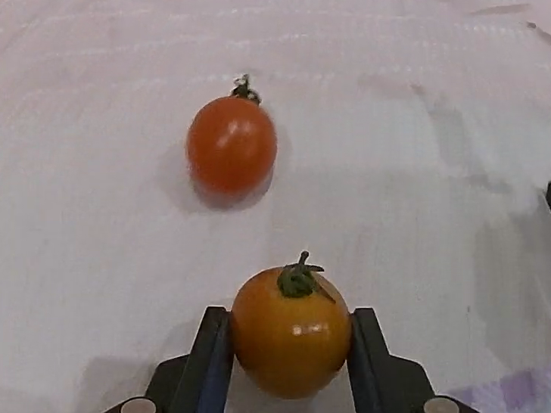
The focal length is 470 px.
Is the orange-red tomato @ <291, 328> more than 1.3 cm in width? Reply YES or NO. YES
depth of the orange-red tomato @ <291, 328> 101 mm from the camera.
